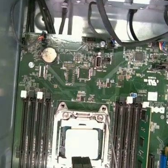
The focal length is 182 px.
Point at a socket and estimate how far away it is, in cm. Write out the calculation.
Pixel: (81, 115)
Edges: (53, 137), (112, 141)
Size in pixels = √((112 - 53)² + (141 - 137)²) = 59 px
Physical size ≈ 8.0 cm
Depth = focal length × physical size / size in pixels = 182 × 8.0 / 59 = 24.7 cm
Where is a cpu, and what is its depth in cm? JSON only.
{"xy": [84, 143], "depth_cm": 23.7}
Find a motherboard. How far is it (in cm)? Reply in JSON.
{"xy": [108, 76], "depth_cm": 24.7}
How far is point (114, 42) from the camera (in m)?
0.23
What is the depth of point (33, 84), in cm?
24.6
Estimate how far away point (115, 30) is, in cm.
26.2
